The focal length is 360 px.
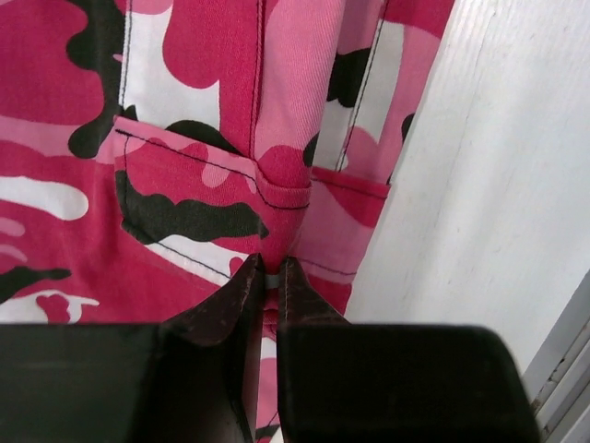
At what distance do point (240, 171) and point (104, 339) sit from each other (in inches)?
5.91

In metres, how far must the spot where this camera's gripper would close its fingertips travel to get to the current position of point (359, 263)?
0.076

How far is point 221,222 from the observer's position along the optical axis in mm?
193

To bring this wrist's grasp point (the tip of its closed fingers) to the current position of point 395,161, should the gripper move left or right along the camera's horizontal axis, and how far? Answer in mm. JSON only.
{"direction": "right", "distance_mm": 59}

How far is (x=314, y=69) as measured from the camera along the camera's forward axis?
0.130 meters

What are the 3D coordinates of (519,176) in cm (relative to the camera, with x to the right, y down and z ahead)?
(11.5, -2.4, 17.8)

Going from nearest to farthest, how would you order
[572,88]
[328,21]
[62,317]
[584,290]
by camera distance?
1. [328,21]
2. [572,88]
3. [584,290]
4. [62,317]

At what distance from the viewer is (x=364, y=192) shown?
18.9 cm

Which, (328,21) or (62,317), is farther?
(62,317)

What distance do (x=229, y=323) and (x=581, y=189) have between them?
189 millimetres

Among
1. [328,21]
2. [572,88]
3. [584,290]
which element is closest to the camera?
[328,21]

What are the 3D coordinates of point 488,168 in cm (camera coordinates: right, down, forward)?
(9.9, -2.8, 17.8)

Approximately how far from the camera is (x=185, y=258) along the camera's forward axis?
0.210m

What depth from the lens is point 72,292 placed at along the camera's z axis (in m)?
0.244

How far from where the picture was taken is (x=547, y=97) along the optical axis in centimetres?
16.0

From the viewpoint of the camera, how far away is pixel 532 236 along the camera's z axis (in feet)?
0.627

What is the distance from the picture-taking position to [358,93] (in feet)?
0.550

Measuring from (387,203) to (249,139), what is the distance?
0.265ft

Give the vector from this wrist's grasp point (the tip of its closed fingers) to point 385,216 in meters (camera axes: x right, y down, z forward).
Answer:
(0.059, -0.021, 0.048)

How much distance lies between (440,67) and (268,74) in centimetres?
7.8

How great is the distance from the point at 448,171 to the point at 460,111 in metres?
0.029

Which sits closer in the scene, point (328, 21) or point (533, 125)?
point (328, 21)

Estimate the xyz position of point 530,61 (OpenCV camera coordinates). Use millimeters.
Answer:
(105, -71, 155)

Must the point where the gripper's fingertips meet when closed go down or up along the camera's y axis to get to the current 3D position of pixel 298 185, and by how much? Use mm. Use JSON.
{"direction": "up", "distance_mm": 32}

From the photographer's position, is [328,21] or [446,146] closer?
[328,21]

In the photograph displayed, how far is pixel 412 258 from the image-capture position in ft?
0.680

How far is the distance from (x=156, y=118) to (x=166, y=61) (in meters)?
0.029
